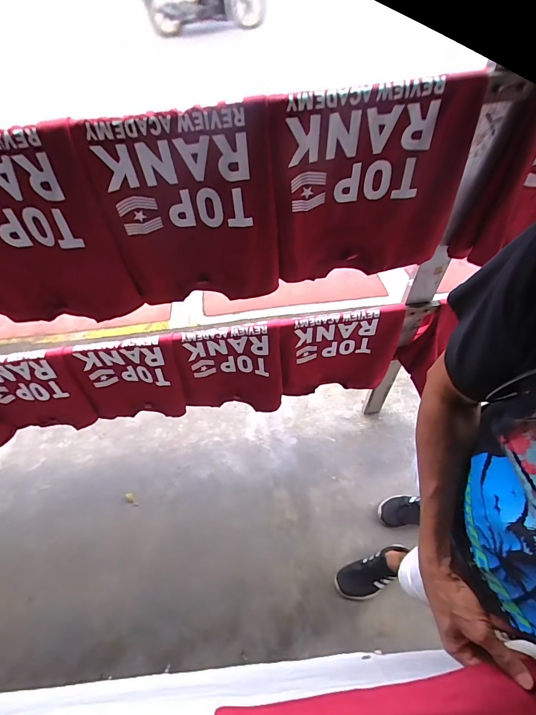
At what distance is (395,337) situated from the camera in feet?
3.384

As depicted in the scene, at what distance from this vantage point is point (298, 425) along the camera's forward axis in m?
1.536

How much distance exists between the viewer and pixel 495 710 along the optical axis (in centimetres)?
37.3

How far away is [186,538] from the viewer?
1250 millimetres

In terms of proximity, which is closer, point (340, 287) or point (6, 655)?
point (6, 655)

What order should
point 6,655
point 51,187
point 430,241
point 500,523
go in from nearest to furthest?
point 500,523
point 51,187
point 430,241
point 6,655

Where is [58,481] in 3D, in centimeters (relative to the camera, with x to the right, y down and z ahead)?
(-85.5, 50.8, 138.5)

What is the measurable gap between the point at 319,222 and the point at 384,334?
47.6 cm

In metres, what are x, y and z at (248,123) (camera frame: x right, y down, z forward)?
(-0.028, -0.337, 0.490)

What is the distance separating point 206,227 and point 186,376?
51.5 centimetres

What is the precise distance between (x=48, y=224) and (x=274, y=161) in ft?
1.290

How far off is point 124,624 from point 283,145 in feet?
4.765

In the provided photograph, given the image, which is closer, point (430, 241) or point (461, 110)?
point (461, 110)

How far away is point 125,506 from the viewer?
51.48 inches

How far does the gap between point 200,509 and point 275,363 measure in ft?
2.255

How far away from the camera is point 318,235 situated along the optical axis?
26.06 inches

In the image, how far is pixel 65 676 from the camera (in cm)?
107.6

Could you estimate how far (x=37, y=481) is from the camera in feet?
4.556

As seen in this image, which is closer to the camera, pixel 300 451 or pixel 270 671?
pixel 270 671

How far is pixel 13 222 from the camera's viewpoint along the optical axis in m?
0.577

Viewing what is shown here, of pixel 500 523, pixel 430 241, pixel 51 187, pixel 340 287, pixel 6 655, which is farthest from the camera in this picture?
pixel 340 287

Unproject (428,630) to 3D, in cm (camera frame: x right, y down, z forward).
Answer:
(53.2, 90.3, 112.4)

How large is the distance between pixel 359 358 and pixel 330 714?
83.2 cm
